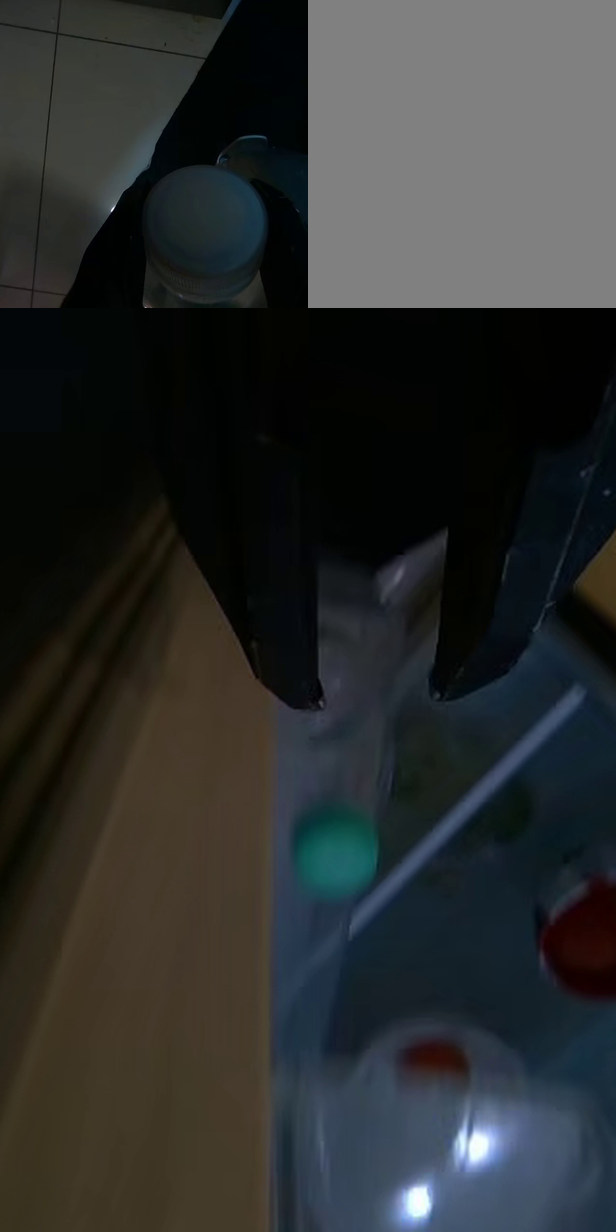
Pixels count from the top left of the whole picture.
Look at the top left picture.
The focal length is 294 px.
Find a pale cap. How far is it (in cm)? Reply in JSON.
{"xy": [204, 228], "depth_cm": 7.8}
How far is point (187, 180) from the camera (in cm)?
9.1
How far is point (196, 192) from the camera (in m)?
0.086
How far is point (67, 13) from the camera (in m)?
0.582
